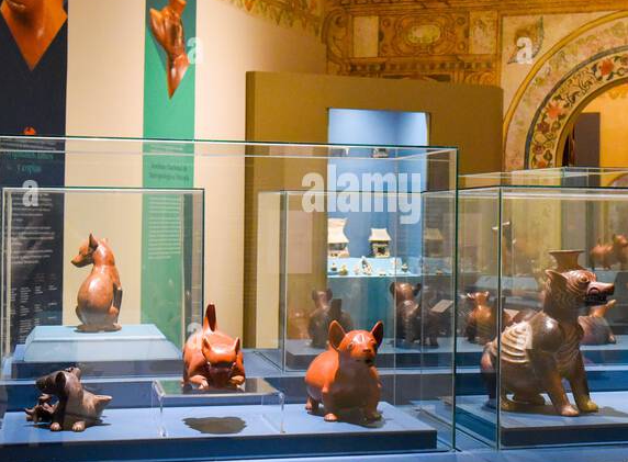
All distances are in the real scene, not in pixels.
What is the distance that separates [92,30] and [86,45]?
151 mm

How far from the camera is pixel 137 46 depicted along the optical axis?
29.7 ft

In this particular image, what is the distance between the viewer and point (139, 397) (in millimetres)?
3495

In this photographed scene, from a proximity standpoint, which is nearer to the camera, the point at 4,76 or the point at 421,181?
the point at 421,181

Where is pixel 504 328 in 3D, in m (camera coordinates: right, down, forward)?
(0.58, 0.30, 3.46)

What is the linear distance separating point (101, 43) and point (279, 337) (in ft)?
17.8

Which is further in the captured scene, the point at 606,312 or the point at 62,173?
the point at 606,312

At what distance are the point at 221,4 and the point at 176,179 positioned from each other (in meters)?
7.17

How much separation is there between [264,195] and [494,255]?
71cm

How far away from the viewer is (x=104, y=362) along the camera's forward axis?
3458 millimetres

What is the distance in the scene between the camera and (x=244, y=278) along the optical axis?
11.5 ft

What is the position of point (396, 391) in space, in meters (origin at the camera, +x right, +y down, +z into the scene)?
(0.26, 0.51, 3.60)

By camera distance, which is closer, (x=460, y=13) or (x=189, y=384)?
(x=189, y=384)

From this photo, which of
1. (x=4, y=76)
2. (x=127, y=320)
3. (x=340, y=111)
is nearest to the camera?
(x=127, y=320)

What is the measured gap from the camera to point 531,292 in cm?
344

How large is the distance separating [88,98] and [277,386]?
528 cm

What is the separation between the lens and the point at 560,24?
39.4ft

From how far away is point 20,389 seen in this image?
325cm

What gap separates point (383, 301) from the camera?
3.53 meters

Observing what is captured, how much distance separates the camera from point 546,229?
141 inches

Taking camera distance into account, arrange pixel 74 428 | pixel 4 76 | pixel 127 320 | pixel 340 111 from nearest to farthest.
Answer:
pixel 74 428 < pixel 127 320 < pixel 4 76 < pixel 340 111

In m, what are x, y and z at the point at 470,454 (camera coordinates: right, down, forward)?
(0.44, 0.63, 3.21)

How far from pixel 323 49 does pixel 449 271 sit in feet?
32.1
